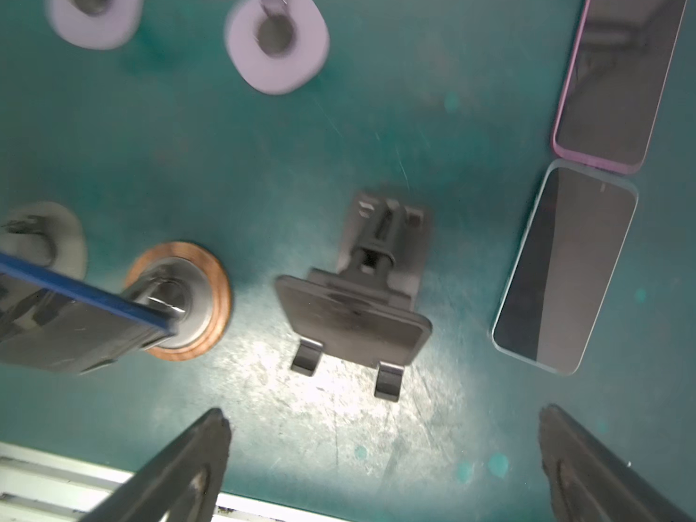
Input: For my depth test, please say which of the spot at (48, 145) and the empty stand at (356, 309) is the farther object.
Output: The spot at (48, 145).
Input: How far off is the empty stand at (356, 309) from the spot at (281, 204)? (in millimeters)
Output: About 162 millimetres.
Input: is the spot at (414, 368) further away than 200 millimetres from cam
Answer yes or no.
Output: Yes.
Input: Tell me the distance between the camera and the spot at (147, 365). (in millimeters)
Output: About 293 millimetres.
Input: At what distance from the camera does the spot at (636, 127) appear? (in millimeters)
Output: About 235 millimetres.
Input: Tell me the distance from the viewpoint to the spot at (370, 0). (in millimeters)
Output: About 260 millimetres.
